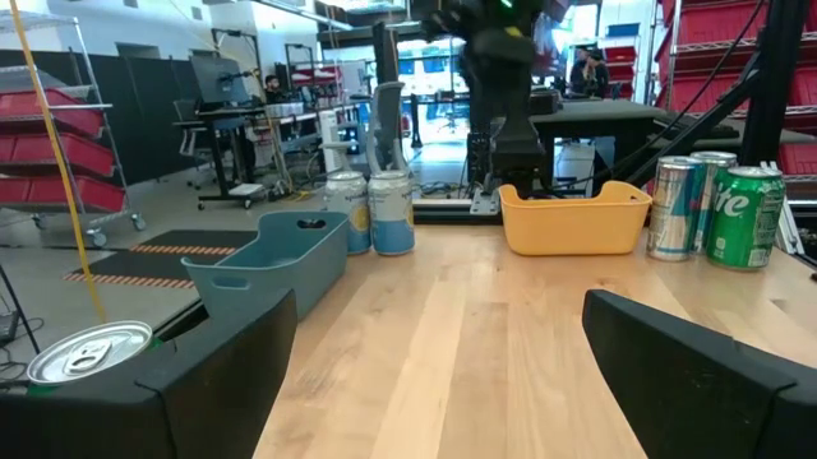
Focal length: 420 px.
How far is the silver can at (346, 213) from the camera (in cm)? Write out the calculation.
Real size ≈ 13.1 cm
Edge pixels: (343, 171), (350, 253)
Size in the image = √((350 − 343)² + (253 − 171)²) = 82 px
Distance = focal length × real size / size in the image = 420 × 13.1 / 82 = 67.1 cm
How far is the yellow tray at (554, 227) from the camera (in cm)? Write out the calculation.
Real size ≈ 19.3 cm
Edge pixels: (503, 221), (645, 216)
Size in the image = √((645 − 503)² + (221 − 216)²) = 142 px
Distance = focal length × real size / size in the image = 420 × 19.3 / 142 = 57.1 cm
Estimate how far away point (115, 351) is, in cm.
22.4
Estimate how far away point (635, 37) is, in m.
3.395
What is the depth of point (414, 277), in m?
0.575
